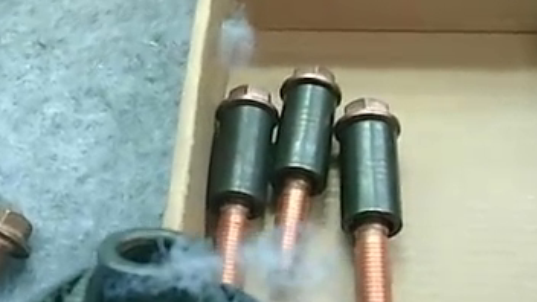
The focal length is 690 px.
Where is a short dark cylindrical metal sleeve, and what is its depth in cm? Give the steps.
Pixel: (365, 134)
Edge pixels: (340, 175), (398, 173)
Span in the image = √((398 - 340)² + (175 - 173)²) = 58 px
True span ≈ 1.7 cm
Distance = focal length × true span / span in the image = 690 × 1.7 / 58 = 20.2 cm
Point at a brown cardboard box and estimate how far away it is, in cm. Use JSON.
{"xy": [504, 38], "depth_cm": 25.5}
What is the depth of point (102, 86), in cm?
25.8
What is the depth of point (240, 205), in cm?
20.7
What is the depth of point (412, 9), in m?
0.25
